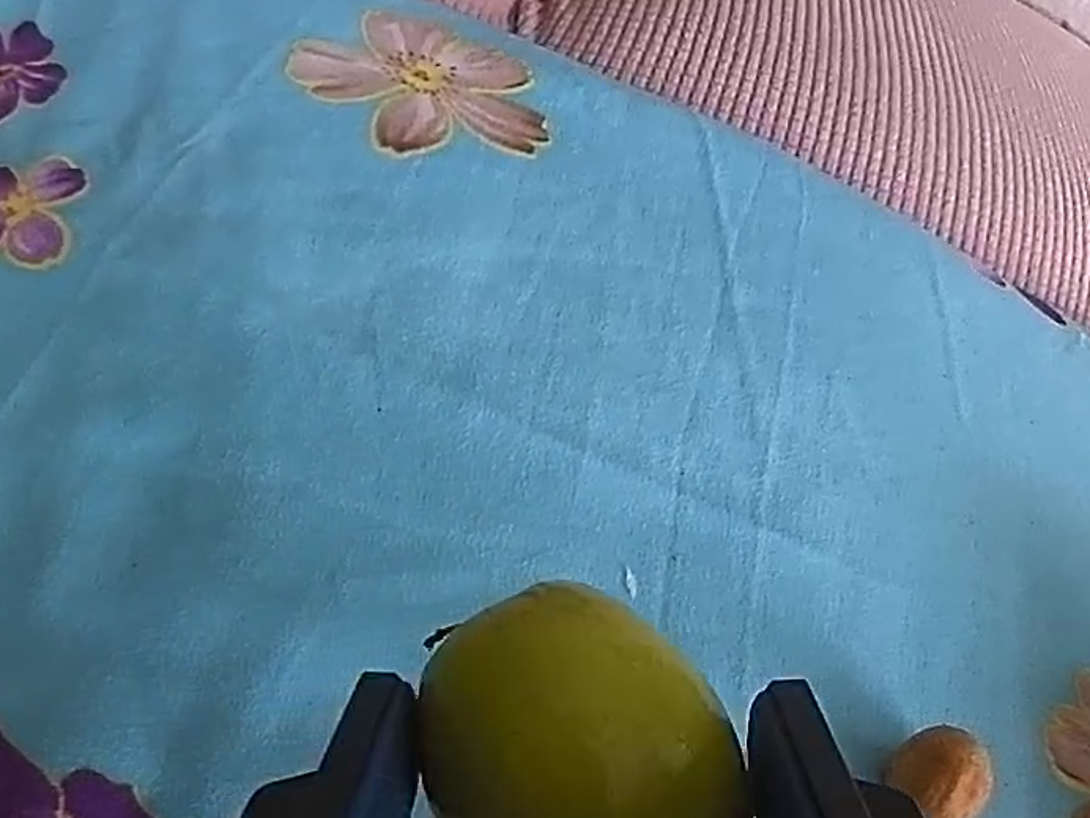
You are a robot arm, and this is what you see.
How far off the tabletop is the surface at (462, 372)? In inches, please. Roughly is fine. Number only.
0
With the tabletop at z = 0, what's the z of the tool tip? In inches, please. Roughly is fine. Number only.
2
